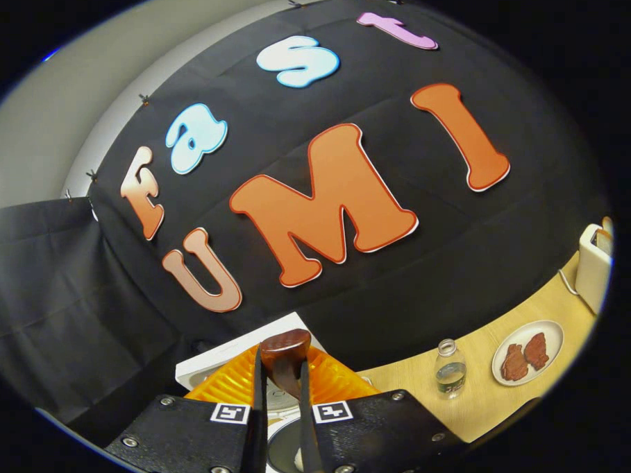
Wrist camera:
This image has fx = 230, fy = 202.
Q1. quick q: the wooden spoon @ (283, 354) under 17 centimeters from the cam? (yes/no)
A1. Yes

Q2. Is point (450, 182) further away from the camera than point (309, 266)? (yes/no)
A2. No

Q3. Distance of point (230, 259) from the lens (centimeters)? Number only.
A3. 57

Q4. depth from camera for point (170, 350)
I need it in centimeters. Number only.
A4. 69

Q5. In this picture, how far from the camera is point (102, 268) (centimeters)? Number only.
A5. 58

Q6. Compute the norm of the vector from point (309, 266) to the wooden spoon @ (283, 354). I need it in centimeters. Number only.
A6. 42

